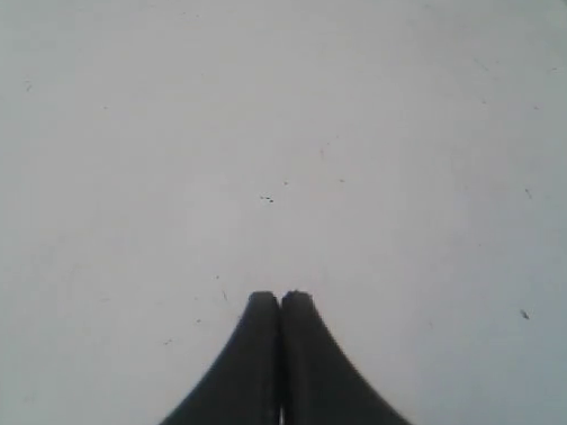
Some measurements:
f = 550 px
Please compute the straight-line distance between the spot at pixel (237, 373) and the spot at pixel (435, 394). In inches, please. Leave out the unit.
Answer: 6.2
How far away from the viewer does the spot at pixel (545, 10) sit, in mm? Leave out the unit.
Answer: 402
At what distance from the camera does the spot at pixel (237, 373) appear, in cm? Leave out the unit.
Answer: 8.4
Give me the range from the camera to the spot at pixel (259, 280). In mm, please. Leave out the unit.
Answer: 264
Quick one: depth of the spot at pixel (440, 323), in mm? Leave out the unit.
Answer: 240
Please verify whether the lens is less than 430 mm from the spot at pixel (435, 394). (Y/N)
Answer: Y
